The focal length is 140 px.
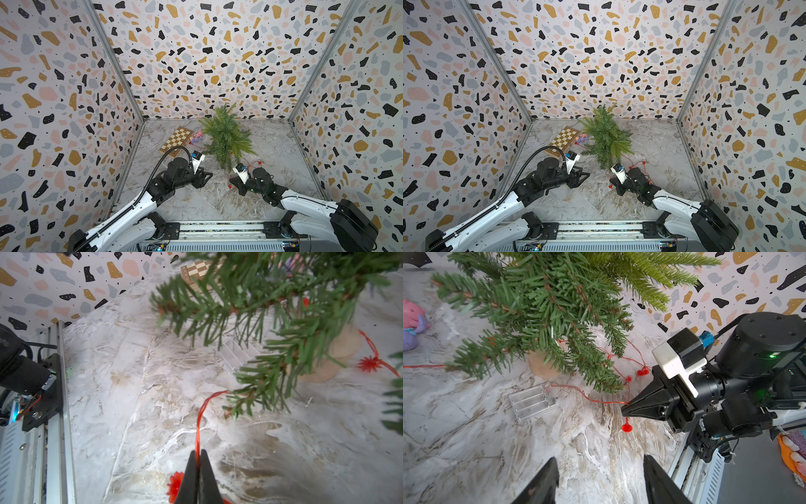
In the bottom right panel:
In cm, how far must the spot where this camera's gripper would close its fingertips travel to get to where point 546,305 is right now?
12.7

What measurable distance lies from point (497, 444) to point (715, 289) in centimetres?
77.1

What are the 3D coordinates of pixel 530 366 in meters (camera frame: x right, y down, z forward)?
(-0.156, -0.033, 0.307)

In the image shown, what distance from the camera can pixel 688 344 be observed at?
0.15 metres

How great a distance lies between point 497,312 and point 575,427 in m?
0.23

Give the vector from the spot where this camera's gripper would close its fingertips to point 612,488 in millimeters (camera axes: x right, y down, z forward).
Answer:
(19, 133, 169)

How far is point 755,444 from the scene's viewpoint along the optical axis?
0.48m

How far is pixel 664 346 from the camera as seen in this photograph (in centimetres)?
16.0

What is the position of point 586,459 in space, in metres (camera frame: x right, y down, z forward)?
(-0.030, 0.137, 0.271)

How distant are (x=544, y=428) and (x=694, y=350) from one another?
0.26m

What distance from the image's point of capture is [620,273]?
14.7 cm

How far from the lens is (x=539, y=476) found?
73mm

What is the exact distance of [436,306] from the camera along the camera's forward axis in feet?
1.00

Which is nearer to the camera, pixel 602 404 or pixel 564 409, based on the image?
pixel 564 409

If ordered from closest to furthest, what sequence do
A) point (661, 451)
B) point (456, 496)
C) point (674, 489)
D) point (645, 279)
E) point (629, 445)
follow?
point (674, 489) → point (645, 279) → point (456, 496) → point (629, 445) → point (661, 451)

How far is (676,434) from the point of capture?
0.38 metres

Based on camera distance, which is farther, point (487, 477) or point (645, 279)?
point (487, 477)

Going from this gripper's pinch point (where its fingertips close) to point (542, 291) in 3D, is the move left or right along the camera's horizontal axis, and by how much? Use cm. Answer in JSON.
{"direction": "left", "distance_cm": 5.1}

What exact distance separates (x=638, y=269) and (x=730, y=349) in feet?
0.50

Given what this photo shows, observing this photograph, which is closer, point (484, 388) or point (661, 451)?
point (484, 388)

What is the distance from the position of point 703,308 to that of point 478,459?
0.78 m

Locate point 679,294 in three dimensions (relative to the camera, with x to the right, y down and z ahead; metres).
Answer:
(0.323, -0.345, 0.590)

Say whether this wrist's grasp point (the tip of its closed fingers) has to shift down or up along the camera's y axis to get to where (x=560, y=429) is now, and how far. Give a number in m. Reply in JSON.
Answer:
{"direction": "down", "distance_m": 0.034}

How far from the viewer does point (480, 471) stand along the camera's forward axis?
0.691ft

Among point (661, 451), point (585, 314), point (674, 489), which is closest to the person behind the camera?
point (674, 489)

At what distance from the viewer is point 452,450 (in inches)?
8.28

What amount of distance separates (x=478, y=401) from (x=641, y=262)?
12.40 inches
